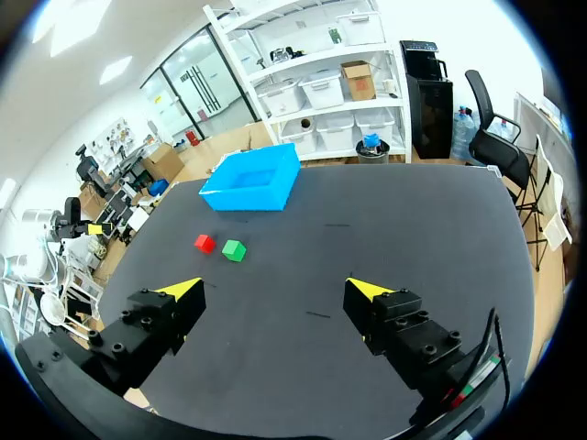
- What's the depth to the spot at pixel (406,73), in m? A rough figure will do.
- It's 1.03 m away.
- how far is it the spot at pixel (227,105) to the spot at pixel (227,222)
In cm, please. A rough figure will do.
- Looks like 379 cm.
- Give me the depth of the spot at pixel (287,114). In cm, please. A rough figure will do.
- Estimated at 137 cm.
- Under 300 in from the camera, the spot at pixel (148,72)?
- yes
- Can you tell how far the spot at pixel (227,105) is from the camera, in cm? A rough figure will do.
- Close to 338 cm.
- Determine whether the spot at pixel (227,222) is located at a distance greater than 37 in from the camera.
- no
